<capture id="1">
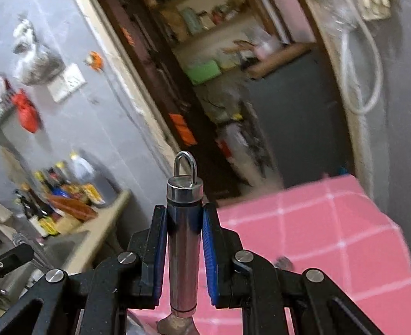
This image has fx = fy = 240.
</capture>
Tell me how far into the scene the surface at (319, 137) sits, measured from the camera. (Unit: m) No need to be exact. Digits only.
1.17
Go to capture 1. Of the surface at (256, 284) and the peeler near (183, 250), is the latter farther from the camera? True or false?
True
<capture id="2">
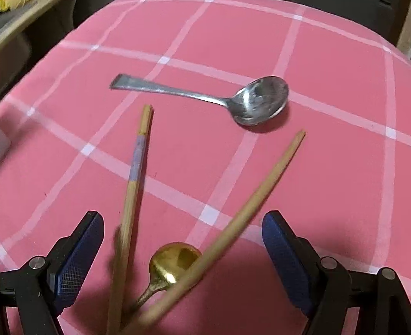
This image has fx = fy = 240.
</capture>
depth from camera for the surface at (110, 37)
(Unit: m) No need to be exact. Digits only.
0.23
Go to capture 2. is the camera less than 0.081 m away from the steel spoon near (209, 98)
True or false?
False
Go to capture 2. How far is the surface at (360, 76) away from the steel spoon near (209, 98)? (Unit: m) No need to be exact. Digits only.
0.13
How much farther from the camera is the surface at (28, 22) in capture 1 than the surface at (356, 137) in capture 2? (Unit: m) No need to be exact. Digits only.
0.47
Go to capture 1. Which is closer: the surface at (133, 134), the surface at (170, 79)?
surface at (133, 134)
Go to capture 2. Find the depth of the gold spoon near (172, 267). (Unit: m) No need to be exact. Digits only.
0.12
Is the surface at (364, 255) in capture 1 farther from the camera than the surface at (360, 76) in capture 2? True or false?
True
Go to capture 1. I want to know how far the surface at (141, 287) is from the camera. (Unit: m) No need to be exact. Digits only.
0.07
